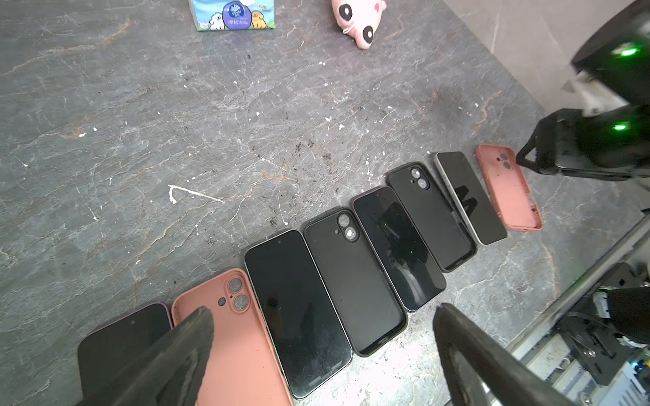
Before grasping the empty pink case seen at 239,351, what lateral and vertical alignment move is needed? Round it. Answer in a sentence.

The in-plane displacement between the gripper axis and the empty pink case seen at 239,351 amounts to 8 centimeters left and 14 centimeters down.

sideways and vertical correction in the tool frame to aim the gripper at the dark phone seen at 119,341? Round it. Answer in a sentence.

To line the gripper up with the dark phone seen at 119,341 in its own frame, it should move 18 centimeters left and 12 centimeters down.

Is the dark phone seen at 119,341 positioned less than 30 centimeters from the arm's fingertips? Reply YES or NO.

YES.

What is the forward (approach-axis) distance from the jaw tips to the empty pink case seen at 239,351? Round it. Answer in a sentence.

The along-axis distance from the fingertips to the empty pink case seen at 239,351 works out to 7 centimeters.

